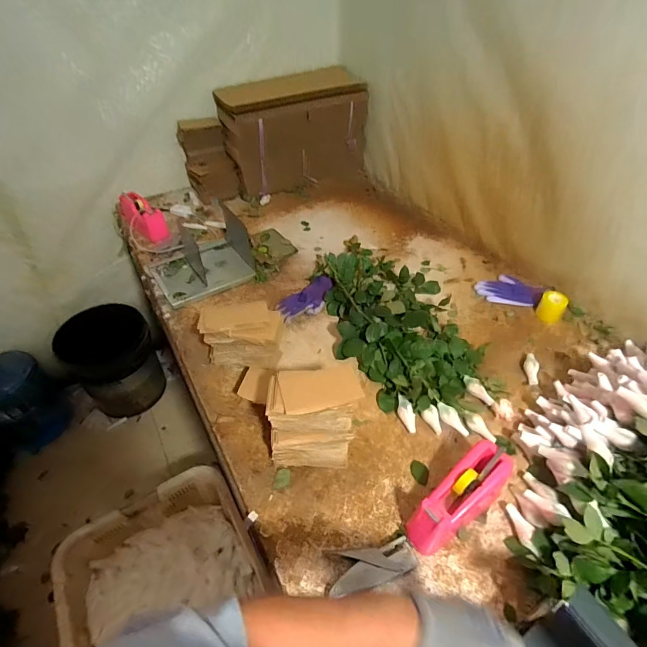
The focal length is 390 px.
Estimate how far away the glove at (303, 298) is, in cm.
107.5
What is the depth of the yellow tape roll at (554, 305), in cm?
103.6
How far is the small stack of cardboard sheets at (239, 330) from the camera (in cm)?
89.4
